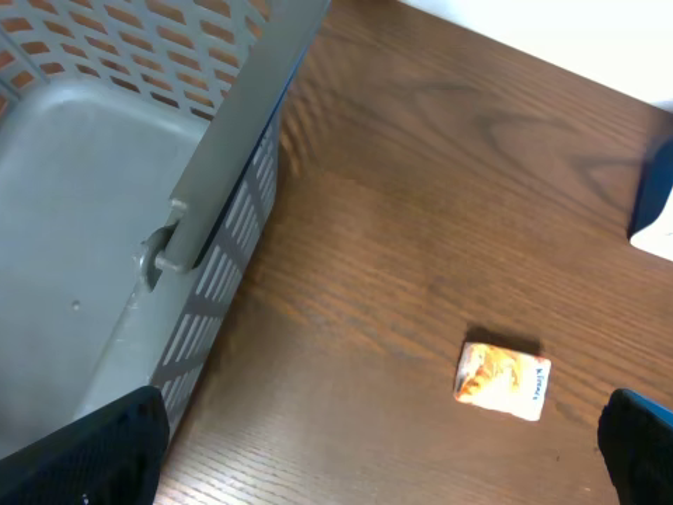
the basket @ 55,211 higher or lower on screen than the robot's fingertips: higher
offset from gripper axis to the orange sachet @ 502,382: right: 104 mm, down: 197 mm
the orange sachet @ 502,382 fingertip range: 320 mm
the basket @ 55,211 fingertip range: 410 mm
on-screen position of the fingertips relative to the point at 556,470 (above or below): above
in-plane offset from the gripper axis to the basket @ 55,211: left: 280 mm, down: 66 mm
